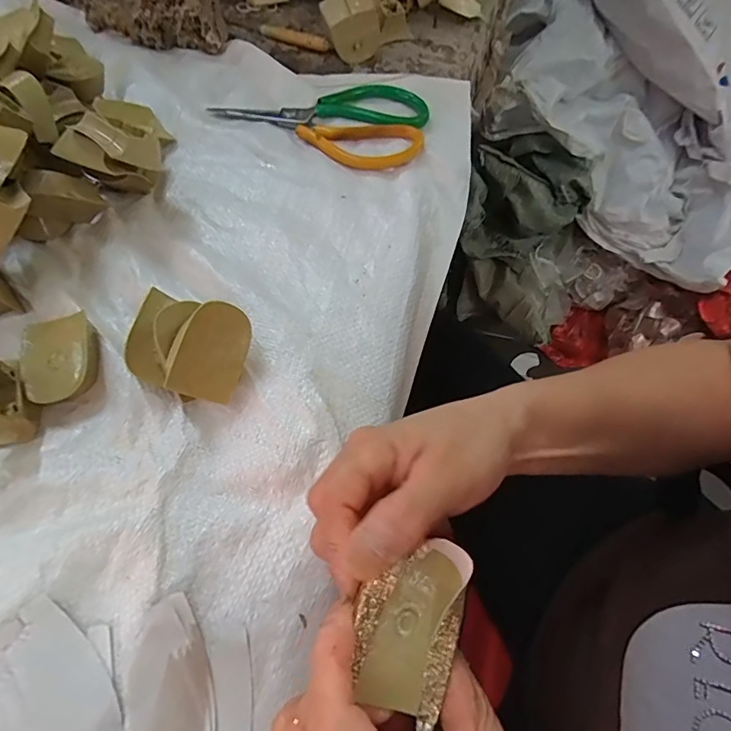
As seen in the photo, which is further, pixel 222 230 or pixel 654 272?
pixel 654 272

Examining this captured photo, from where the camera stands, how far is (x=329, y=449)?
0.898ft

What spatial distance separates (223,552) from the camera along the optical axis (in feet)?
0.833

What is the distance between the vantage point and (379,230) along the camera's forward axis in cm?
36.7

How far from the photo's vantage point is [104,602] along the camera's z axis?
24.0 centimetres

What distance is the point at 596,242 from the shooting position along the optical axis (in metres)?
0.968

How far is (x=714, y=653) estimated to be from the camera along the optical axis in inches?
8.93

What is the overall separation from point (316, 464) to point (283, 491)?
0.079ft

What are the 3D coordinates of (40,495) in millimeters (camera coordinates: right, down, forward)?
(-180, 72, 258)

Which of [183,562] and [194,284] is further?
[194,284]

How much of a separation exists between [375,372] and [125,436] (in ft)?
0.523

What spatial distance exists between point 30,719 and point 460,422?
236 millimetres

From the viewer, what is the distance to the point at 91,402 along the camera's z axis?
29.3 cm

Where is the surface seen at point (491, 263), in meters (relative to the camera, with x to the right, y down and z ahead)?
(0.252, -0.204, 0.934)

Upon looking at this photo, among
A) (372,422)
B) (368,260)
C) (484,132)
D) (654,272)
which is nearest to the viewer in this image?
(372,422)

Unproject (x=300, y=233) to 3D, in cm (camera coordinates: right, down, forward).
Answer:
(-5.0, -10.2, 36.1)

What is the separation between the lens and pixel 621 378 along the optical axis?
0.263m

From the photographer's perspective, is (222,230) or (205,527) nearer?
(205,527)

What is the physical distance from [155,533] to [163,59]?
0.454 meters

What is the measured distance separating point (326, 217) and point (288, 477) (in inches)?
8.21

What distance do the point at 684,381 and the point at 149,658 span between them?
320 mm

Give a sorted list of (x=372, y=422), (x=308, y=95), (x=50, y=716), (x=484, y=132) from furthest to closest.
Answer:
(x=484, y=132) → (x=308, y=95) → (x=372, y=422) → (x=50, y=716)

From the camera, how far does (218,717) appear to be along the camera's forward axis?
22.1 cm
